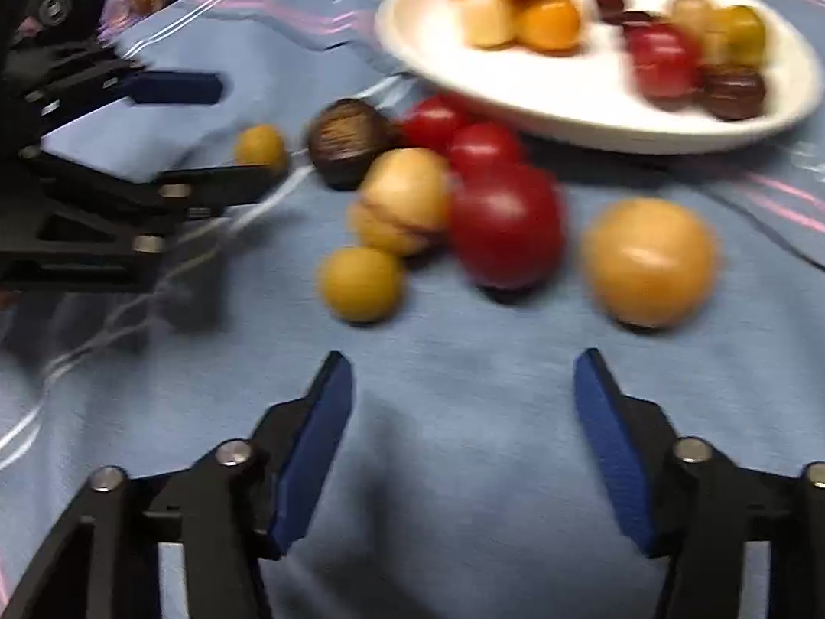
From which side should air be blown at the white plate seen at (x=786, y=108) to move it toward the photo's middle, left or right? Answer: Right.
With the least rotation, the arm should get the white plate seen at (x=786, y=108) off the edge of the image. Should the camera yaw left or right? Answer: Left.
